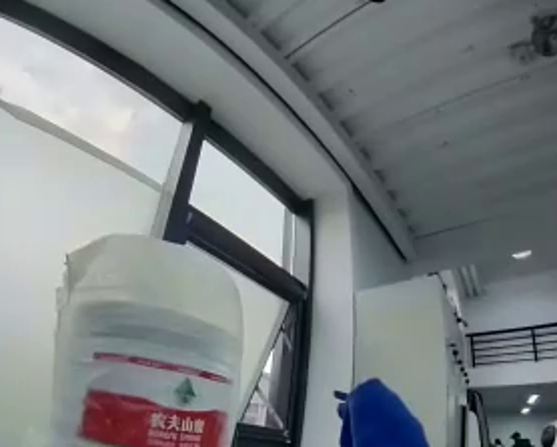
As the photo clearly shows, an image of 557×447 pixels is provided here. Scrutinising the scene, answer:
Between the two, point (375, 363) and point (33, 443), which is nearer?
point (33, 443)

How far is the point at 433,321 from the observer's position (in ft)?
4.07

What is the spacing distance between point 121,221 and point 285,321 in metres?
1.02

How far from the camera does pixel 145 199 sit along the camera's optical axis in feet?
3.82

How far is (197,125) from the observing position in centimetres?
147.7

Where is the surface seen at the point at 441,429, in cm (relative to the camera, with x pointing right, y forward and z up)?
(67.6, 95.9, -71.0)

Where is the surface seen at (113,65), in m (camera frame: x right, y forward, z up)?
(-0.692, 1.290, 0.781)

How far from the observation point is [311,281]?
1.76 meters

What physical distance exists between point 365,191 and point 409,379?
134.3 cm

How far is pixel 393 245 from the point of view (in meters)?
2.68

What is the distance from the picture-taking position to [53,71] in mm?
1065

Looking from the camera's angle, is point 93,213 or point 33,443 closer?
point 33,443

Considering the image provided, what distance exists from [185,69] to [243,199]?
71.3 centimetres

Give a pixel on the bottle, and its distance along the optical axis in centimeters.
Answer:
(139,377), 25.2 centimeters

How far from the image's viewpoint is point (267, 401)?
1396 mm

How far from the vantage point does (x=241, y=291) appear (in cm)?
144.5

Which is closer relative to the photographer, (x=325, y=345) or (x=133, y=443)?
(x=133, y=443)

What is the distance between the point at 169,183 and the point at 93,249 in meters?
0.97
